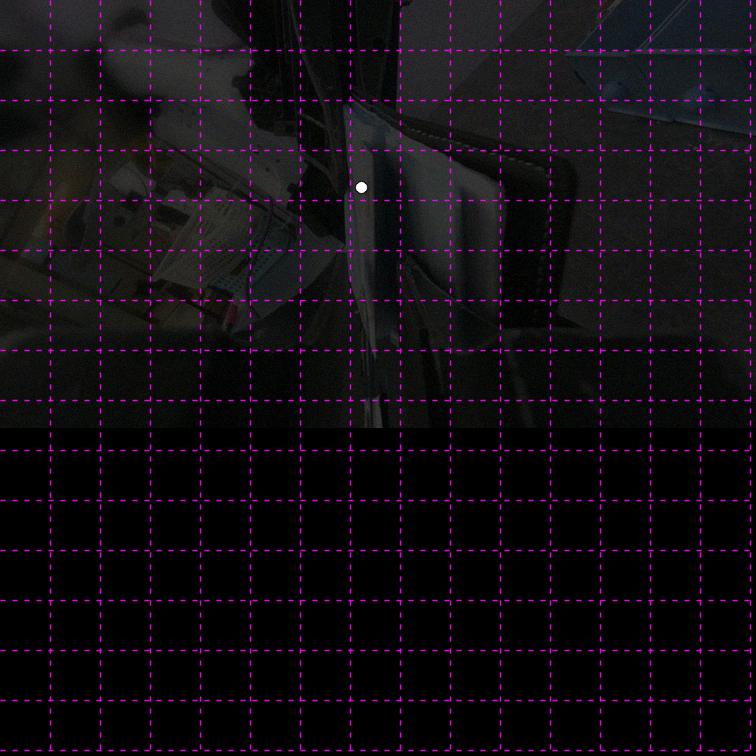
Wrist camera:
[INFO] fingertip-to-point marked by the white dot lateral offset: Left 0.4 cm.
